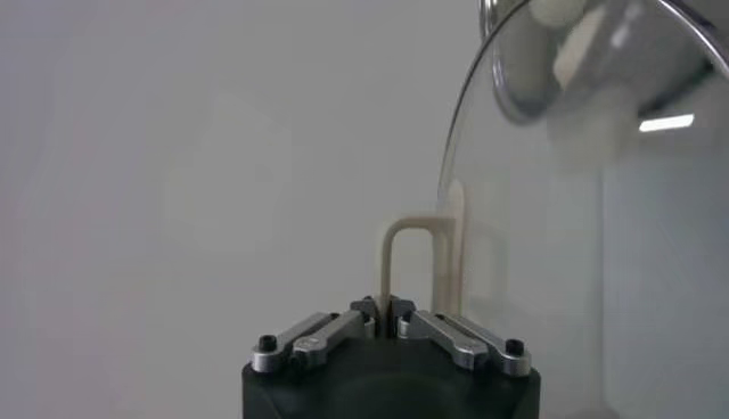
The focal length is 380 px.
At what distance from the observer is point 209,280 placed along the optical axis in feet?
2.099

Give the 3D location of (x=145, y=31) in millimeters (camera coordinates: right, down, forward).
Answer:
(-357, -290, 598)

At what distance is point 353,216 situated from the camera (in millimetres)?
603

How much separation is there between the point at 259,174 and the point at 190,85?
0.179m

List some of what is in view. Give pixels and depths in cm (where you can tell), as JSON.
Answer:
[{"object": "handle", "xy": [410, 256], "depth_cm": 59.6}, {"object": "glass cover", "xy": [547, 229]}]

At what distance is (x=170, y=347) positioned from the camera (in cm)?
65.6

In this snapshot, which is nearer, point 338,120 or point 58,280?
point 338,120

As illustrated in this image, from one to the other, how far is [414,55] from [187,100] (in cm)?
37.1

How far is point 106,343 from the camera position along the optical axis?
26.32 inches

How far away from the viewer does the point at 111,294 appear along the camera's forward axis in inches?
25.92

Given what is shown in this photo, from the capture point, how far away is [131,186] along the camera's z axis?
636mm

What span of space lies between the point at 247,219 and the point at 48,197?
0.363 m

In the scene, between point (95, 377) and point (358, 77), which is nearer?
point (358, 77)

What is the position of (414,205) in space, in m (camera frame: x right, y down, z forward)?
(0.075, -0.009, 0.590)

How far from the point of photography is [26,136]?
64.4cm

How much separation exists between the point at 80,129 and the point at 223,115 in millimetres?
261

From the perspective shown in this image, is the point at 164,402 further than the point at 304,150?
Yes

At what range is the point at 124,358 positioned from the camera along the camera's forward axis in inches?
26.26
